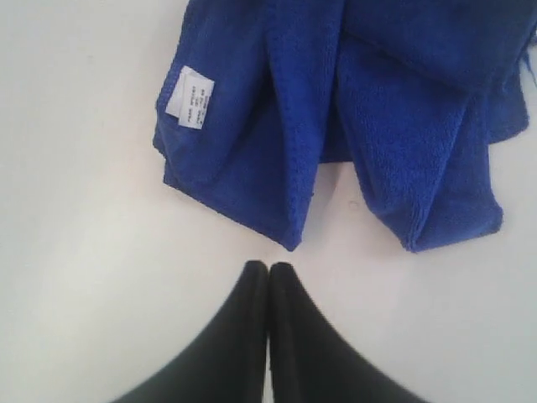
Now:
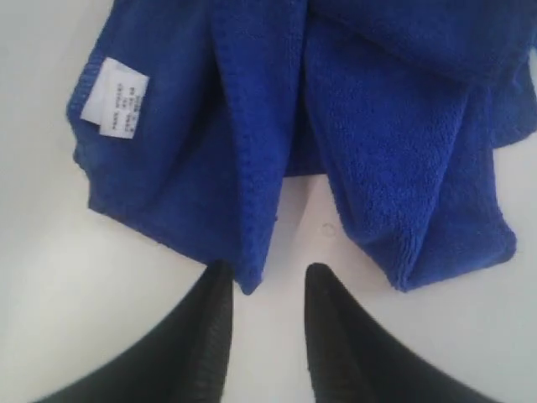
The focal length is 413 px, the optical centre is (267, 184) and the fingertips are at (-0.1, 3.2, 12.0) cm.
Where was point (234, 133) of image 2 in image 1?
[283, 126]
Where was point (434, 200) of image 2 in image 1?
[438, 180]
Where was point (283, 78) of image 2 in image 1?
[320, 84]
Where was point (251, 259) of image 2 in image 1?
[293, 223]
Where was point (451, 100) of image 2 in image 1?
[454, 104]
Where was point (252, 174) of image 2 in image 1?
[296, 157]
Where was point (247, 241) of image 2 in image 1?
[291, 208]
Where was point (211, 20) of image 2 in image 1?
[266, 38]
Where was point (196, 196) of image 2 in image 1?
[250, 175]
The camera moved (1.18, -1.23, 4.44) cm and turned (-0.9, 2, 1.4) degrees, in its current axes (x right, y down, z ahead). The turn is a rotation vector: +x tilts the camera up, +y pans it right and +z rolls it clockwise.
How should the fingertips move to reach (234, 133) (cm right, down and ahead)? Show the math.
Same point in image 1: (283, 126)
Lens distortion: small
Corrected for the turn = (283, 126) rotated by (0.9, -2, -1.4) degrees = (267, 119)
Shift in x = 267 - 234 = 33 px
Pixels from centre = 267 - 267 = 0 px
Depth = (focal length × move right - pixels from centre × move ahead) / shift = (413 × 1.18 - 0 × 4.44) / 33 = (487.34 - 0) / 33 = 487.34 / 33 = 14.8 cm
Right of the camera = (x - centre x) × depth / focal length = (234 - 267) × 14.8 / 413 = -1.2 cm
Down from the camera = (y - centre y) × depth / focal length = (133 - 184) × 14.8 / 413 = -1.8 cm
From the fingertips = (right, down, depth) - fingertips = (-1.2, -1.8, 14.8) - (-0.1, 3.2, 12.0) = (-1.1, -5.0, 2.8) cm
Between the fingers? no
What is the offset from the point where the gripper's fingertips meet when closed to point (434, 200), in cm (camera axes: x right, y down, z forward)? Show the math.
Same point in image 1: (438, 180)
Lens distortion: small
Corrected for the turn = (438, 180) rotated by (0.9, -2, -1.4) degrees = (421, 170)
Shift in y = 170 - 200 = -30 px
Pixels from centre = 170 - 184 = -14 px
Depth = (focal length × move down - pixels from centre × move ahead) / shift = (413 × (-1.23) - (-14) × 4.44) / (-30) = (-507.99 - (-62.16)) / (-30) = -445.83 / (-30) = 14.9 cm
Right of the camera = (x - centre x) × depth / focal length = (434 - 267) × 14.9 / 413 = 6.0 cm
Down from the camera = (y - centre y) × depth / focal length = (200 - 184) × 14.9 / 413 = 0.6 cm
From the fingertips = (right, down, depth) - fingertips = (6.0, 0.6, 14.9) - (-0.1, 3.2, 12.0) = (6.1, -2.6, 2.9) cm
Between the fingers? no
